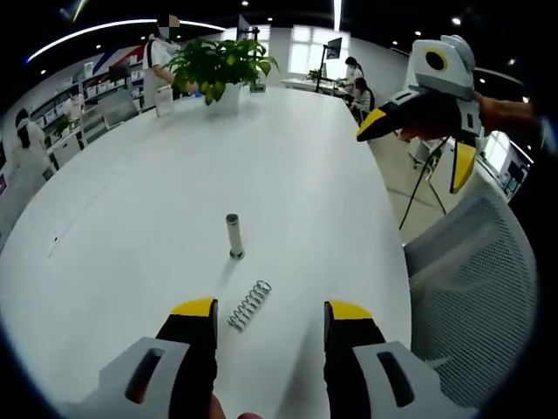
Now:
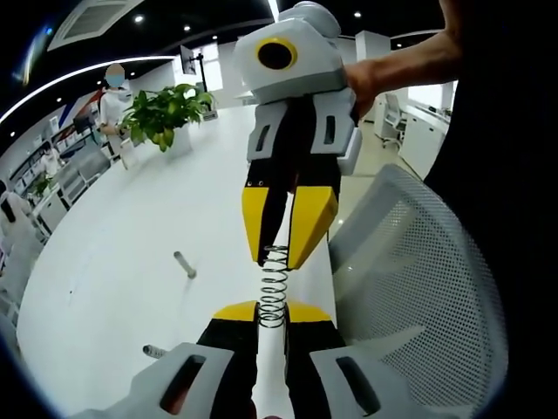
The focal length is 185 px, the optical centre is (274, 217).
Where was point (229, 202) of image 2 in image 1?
[290, 173]
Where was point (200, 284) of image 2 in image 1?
[246, 266]
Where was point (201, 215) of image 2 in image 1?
[254, 178]
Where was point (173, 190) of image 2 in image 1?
[215, 144]
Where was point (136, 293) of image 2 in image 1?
[142, 261]
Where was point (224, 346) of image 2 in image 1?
on the gripper
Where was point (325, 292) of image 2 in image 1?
[404, 304]
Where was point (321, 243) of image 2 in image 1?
[397, 245]
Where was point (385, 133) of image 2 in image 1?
[419, 156]
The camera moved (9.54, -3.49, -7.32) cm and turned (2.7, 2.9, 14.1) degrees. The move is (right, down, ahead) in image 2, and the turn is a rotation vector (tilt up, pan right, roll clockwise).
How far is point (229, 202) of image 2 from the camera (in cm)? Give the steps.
Same point in image 1: (290, 173)
Lens distortion: small
Without the rotation = (290, 173) rotated by (-2.7, -2.9, -14.1) degrees = (271, 181)
Shift in x = 271 - 229 = 42 px
Pixels from centre = 271 - 274 = -3 px
Depth = (focal length * move right - pixels from centre * move ahead) / shift = (185 * 9.54 - (-3) * (-7.32)) / 42 = (1764.9 - 21.96) / 42 = 1742.94 / 42 = 41.5 cm
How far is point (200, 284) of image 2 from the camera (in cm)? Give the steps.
Same point in image 1: (246, 266)
Lens distortion: too large to triangulate
Estimated depth ~ 26.0 cm
